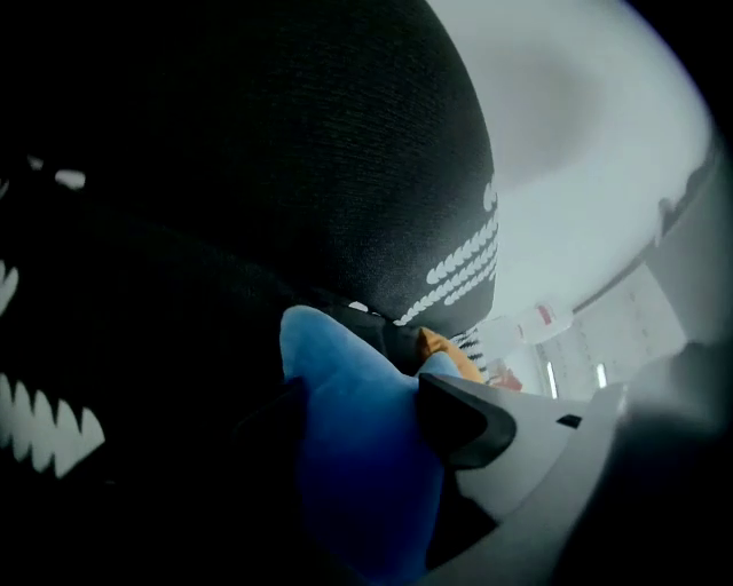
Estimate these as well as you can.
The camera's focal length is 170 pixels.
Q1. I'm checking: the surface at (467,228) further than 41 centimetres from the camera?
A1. No.

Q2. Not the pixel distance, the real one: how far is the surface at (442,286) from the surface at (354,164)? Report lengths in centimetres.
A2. 26.1

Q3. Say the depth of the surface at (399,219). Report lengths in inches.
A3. 6.4

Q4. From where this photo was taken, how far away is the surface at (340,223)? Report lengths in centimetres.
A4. 14.8

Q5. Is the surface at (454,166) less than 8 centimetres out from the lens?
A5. No.

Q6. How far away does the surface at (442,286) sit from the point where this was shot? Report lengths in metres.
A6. 0.303

